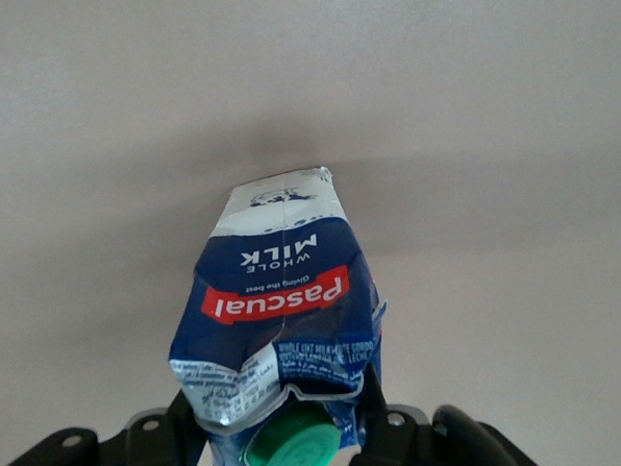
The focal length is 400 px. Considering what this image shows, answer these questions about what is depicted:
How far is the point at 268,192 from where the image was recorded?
0.233 meters

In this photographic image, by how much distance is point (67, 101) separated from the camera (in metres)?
0.289

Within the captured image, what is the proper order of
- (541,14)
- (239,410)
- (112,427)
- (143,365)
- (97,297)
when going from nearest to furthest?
(239,410)
(541,14)
(97,297)
(143,365)
(112,427)

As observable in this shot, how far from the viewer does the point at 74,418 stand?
16.32 inches

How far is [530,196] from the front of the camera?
1.015 ft

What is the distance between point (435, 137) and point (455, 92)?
33 mm

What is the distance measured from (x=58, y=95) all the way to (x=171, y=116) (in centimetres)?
8.1

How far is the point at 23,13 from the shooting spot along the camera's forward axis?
0.266m

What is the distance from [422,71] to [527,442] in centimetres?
38.8

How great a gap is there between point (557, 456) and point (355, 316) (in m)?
0.445

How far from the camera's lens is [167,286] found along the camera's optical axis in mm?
349

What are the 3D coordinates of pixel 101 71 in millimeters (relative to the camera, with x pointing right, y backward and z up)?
(-146, -280, 113)

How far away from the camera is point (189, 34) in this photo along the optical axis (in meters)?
0.270

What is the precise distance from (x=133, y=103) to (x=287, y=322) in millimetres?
237

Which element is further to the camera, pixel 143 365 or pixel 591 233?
pixel 143 365

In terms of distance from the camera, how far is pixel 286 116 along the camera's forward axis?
0.950ft

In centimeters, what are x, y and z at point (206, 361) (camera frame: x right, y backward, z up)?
(-2.9, -11.3, -3.6)

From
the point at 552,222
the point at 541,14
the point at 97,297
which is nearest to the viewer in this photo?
the point at 541,14

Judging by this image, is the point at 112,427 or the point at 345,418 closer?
the point at 345,418

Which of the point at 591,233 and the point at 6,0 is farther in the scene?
the point at 591,233

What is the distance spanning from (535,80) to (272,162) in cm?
19.2

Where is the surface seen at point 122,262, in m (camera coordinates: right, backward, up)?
(-0.160, -0.340, -0.025)

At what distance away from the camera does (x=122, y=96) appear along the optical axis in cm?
28.6
